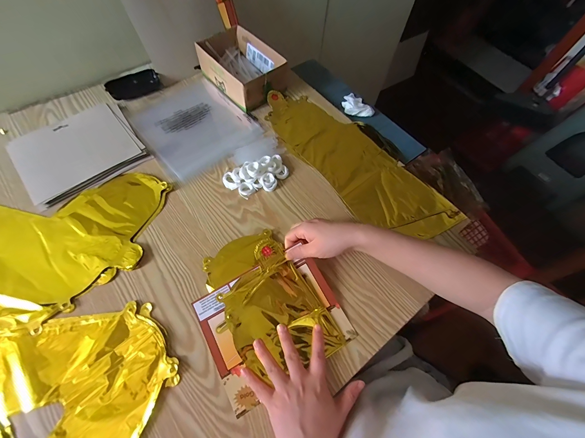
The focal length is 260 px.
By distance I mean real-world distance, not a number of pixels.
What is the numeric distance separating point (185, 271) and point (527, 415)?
0.420 metres

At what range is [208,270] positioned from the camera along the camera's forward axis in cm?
41.5

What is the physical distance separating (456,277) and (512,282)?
0.196ft

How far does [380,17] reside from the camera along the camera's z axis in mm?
1188

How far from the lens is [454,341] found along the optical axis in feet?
2.496

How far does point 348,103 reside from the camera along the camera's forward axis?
0.618 meters

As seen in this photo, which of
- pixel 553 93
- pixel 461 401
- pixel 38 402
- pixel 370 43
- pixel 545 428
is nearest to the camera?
pixel 545 428

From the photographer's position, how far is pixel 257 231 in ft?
1.499

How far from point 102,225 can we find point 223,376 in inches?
12.79

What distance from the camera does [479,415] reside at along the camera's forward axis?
8.25 inches

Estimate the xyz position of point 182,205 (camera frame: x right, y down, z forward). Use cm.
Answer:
(-20.0, -2.4, 47.4)

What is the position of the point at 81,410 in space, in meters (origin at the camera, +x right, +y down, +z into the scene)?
(-0.266, 0.242, 0.328)

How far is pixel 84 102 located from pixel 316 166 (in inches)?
21.39

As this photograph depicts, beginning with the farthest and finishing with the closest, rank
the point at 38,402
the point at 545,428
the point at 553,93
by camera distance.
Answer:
1. the point at 553,93
2. the point at 38,402
3. the point at 545,428

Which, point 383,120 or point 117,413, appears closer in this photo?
point 117,413

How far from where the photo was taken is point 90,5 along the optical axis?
1.811ft

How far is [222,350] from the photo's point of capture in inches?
14.48

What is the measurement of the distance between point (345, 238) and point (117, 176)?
0.443 meters

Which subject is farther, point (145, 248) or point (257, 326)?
point (145, 248)

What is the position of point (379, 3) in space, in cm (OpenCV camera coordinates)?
(38.3, -95.2, 114.6)

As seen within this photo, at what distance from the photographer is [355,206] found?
0.491 metres

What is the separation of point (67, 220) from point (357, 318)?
1.692 ft

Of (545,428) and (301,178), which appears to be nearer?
(545,428)
